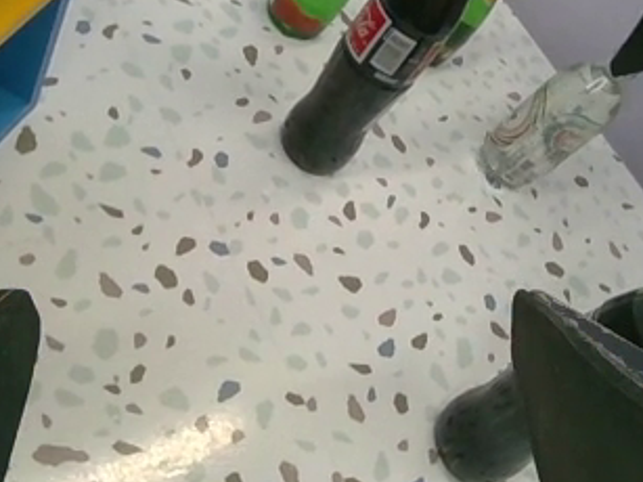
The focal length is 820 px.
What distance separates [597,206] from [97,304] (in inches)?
20.85

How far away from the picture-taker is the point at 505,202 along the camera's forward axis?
30.47 inches

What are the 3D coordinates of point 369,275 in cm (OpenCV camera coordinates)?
(3.8, 2.6, 65.1)

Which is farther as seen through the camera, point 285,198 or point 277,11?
point 277,11

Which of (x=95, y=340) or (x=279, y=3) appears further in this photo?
(x=279, y=3)

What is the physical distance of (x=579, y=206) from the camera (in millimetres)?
823

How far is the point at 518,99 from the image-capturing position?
870 millimetres

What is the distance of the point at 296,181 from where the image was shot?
0.666 meters

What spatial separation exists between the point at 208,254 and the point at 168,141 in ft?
0.327

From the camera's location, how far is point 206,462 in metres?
0.514

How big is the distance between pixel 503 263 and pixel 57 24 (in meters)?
0.425

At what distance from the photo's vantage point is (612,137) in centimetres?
96.2

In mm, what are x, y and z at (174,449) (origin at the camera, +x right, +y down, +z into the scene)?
(-90, 126, 509)

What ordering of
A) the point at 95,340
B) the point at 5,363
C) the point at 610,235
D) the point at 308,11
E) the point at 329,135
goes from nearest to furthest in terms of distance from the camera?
the point at 5,363, the point at 95,340, the point at 329,135, the point at 308,11, the point at 610,235

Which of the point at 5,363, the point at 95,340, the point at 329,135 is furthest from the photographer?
the point at 329,135

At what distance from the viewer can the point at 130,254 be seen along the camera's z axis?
562mm

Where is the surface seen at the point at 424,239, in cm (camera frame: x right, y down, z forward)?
(8.7, -0.2, 69.8)

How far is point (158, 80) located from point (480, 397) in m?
0.348

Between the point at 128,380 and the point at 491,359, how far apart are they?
295 millimetres

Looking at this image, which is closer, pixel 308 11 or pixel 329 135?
pixel 329 135

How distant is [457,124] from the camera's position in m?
0.801

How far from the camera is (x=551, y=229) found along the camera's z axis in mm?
783

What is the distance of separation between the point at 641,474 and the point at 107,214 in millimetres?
514
